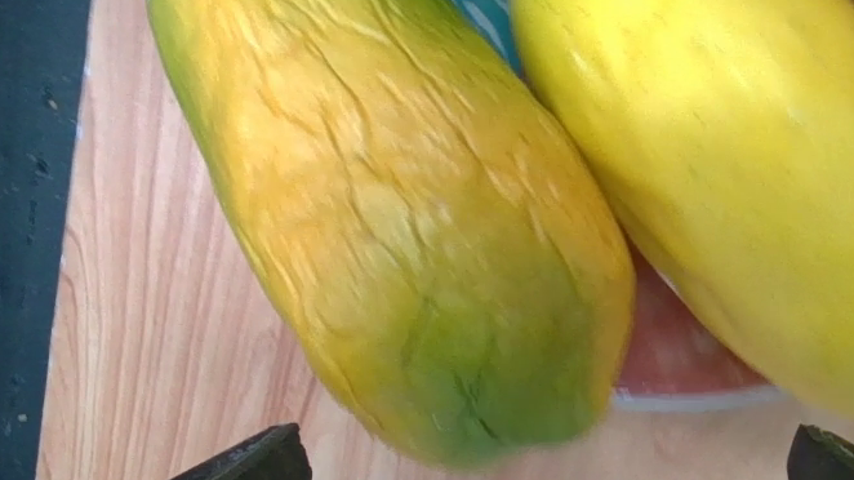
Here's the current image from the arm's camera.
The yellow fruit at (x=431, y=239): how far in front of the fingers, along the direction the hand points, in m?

0.011 m.

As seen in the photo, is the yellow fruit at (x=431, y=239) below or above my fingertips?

Above.

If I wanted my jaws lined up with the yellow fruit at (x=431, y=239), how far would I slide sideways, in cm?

Left 1.7 cm.

